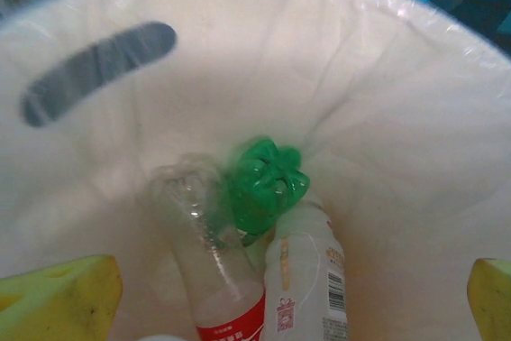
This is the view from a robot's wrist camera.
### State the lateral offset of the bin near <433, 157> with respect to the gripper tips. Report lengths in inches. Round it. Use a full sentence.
Measured sideways from the fingers, the position of the bin near <433, 157> is 3 in right.

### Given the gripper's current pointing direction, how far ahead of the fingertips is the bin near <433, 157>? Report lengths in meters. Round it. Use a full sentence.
The axial distance from the jaws to the bin near <433, 157> is 0.12 m.

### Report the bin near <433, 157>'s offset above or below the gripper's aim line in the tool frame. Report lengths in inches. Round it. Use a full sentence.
The up/down offset of the bin near <433, 157> from the tool axis, in the tool frame, is 1 in down.

